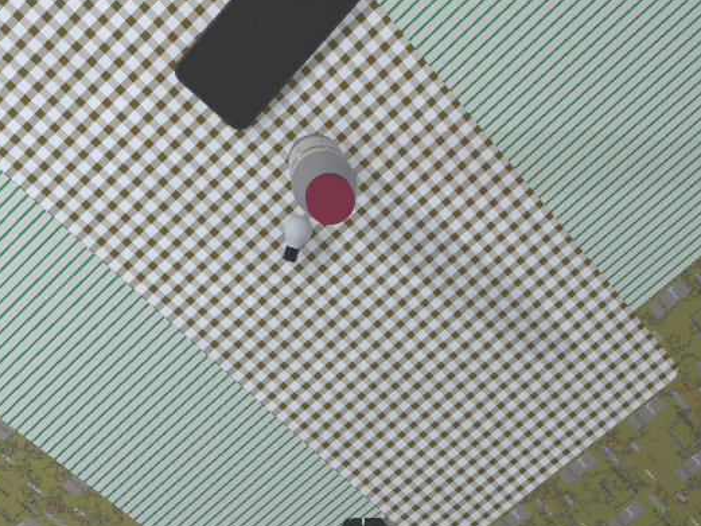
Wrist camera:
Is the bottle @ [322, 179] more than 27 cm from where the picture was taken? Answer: Yes.
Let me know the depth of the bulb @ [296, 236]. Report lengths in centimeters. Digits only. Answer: 54.5
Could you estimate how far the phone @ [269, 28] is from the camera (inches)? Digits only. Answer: 20.0
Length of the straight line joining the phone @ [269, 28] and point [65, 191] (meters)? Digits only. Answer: 0.204
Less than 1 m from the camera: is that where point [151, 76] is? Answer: Yes.
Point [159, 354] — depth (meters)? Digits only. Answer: 0.588
